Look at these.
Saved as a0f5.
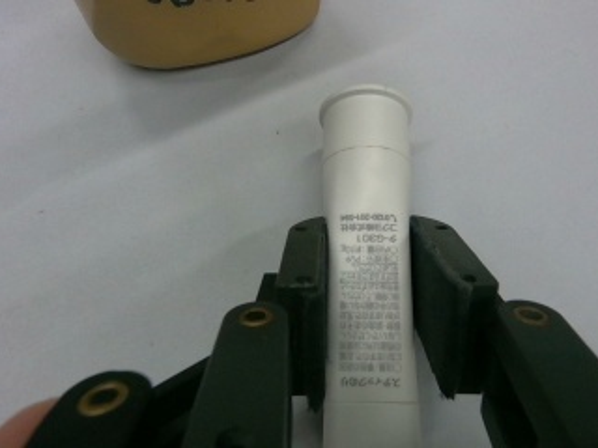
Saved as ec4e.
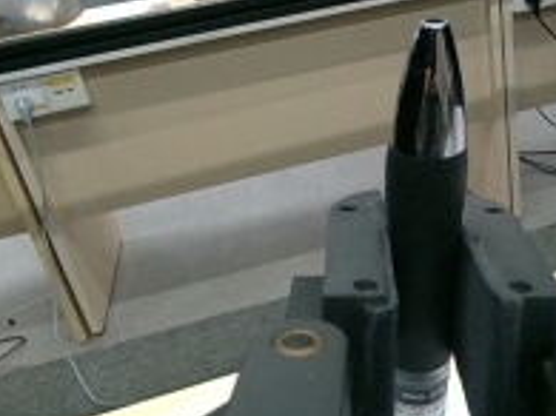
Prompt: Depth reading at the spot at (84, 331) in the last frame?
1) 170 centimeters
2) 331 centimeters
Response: 1) 170 centimeters

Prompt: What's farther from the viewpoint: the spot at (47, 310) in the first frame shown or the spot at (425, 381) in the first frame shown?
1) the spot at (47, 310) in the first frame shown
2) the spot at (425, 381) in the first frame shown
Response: 1) the spot at (47, 310) in the first frame shown

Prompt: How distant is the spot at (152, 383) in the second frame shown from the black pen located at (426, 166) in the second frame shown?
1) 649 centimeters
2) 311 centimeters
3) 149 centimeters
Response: 3) 149 centimeters

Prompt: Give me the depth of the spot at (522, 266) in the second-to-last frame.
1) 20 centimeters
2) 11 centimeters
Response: 2) 11 centimeters

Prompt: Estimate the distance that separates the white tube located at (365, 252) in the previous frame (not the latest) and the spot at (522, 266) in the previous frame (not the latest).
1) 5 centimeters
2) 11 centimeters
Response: 1) 5 centimeters

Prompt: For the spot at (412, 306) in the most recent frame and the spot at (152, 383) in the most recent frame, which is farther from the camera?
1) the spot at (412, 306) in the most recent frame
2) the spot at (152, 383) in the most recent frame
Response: 2) the spot at (152, 383) in the most recent frame

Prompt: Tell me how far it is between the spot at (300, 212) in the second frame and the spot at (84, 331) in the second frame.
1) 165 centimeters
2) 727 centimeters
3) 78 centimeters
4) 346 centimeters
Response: 3) 78 centimeters

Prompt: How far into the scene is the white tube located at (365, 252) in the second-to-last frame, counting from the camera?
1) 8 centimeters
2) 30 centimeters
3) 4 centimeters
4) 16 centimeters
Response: 1) 8 centimeters

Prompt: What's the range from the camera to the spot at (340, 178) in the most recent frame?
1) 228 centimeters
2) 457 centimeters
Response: 1) 228 centimeters

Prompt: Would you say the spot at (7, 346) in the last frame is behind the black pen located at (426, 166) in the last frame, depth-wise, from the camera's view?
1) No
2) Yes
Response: 2) Yes

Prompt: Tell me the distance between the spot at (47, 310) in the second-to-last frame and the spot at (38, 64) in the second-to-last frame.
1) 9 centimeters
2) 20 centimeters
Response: 1) 9 centimeters

